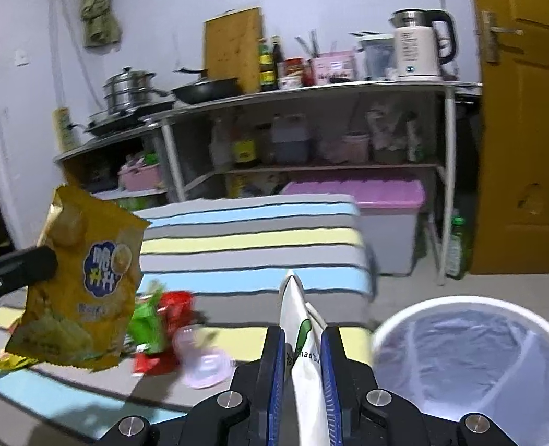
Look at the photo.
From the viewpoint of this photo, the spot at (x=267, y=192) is 59.8 in away.
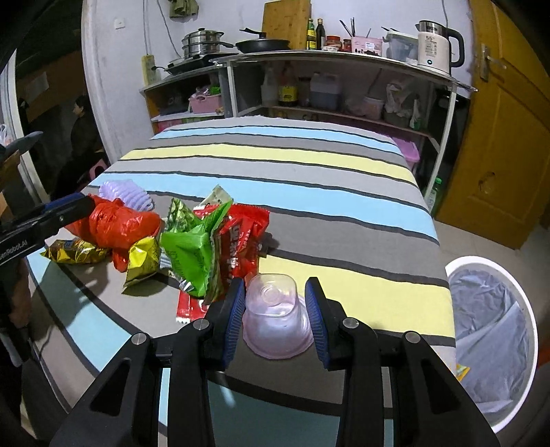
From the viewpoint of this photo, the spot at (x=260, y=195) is 8.9 in away.
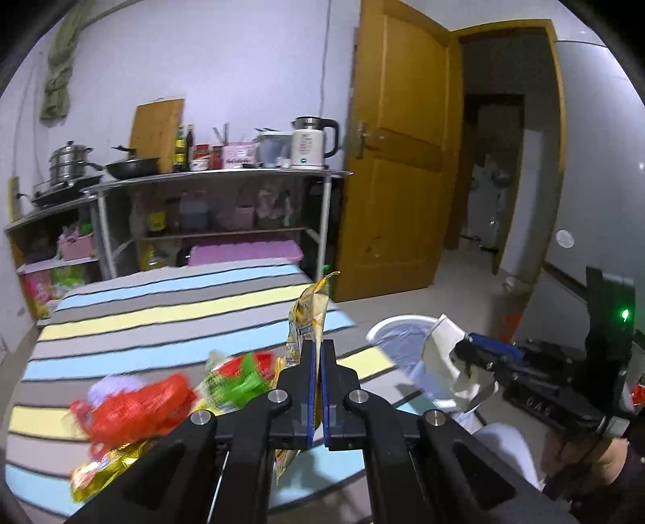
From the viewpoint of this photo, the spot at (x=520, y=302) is 64.8 in away.
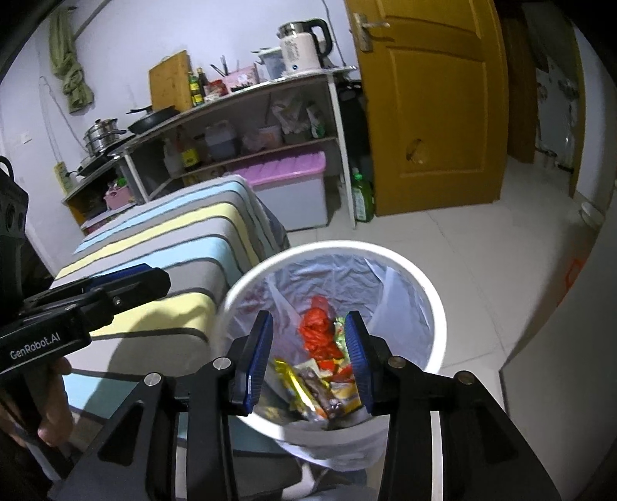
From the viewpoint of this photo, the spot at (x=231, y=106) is 42.6 in away.
